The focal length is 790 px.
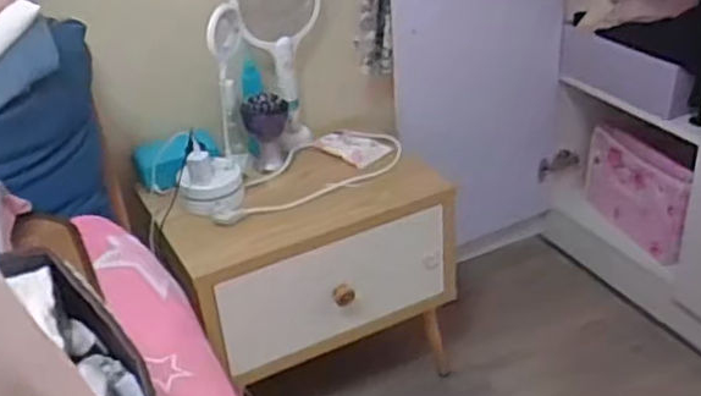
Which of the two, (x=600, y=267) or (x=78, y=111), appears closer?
(x=78, y=111)

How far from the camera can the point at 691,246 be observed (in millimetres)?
1530

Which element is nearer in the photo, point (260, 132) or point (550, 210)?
point (260, 132)

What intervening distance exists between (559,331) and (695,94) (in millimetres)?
519

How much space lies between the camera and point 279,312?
1.329 m

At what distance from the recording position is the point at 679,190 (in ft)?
4.936

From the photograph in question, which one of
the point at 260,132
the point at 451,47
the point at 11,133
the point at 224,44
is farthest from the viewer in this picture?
the point at 451,47

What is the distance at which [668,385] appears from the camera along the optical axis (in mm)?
1420

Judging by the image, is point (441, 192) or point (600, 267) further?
point (600, 267)

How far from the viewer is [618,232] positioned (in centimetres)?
172.7

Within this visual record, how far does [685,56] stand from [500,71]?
0.375 meters

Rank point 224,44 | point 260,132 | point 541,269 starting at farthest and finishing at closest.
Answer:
1. point 541,269
2. point 260,132
3. point 224,44

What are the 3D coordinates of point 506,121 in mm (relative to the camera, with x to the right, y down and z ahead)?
(333, -163, 1689)

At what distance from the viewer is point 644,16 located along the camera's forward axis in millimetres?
1609

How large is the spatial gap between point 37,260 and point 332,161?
728mm

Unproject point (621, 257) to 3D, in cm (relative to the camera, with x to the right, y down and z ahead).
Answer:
(59.0, 12.9, 172.3)

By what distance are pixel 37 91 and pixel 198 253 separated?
35.3 centimetres

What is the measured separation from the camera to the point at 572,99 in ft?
5.627

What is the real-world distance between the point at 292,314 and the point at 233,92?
0.398m

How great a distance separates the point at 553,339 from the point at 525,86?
1.729 feet

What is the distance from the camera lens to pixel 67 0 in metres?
1.232

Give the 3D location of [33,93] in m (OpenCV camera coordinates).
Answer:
(-0.432, -0.142, 1.064)

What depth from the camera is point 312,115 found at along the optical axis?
1502mm
